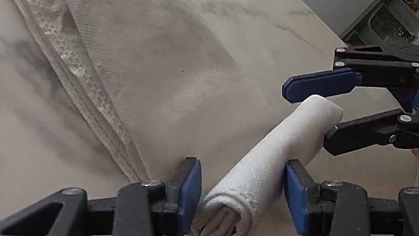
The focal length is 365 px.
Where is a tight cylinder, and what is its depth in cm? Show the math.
Position in the image: (249, 184)
Opposite edges: (242, 158), (279, 193)
Size in pixels = √((279 - 242)² + (193 - 158)²) = 51 px
Actual size ≈ 2.1 cm
Distance = focal length × actual size / size in pixels = 365 × 2.1 / 51 = 15.0 cm
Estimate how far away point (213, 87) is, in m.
0.197
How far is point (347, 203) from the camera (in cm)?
9.4
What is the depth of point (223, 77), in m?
0.209
